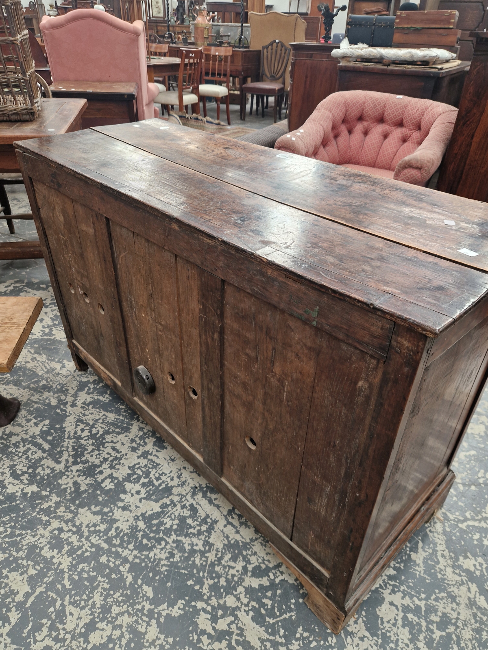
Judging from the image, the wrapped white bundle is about 61 centimeters long.
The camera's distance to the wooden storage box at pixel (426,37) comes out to 291 centimeters.
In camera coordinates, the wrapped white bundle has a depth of 270 centimeters.
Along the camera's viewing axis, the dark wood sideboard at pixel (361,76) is 285 centimeters out.
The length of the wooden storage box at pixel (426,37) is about 35 centimeters.
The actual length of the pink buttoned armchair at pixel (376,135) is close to 78 centimeters.
